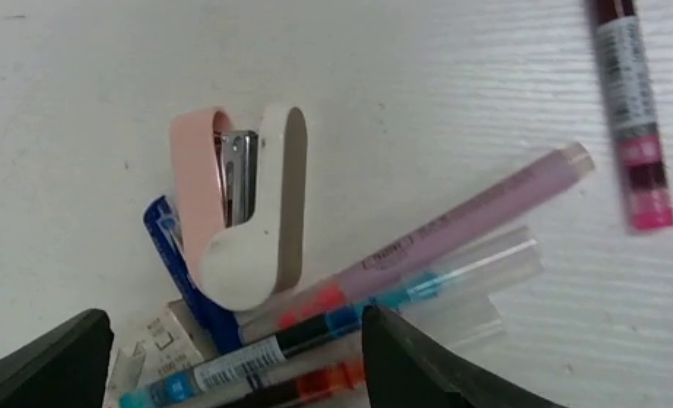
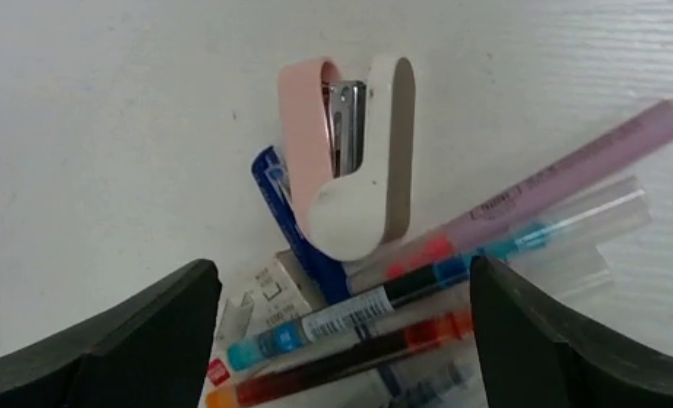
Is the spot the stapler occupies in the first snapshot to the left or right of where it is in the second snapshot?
left
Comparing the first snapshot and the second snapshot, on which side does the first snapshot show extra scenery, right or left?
right
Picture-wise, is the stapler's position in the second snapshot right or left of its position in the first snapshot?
right
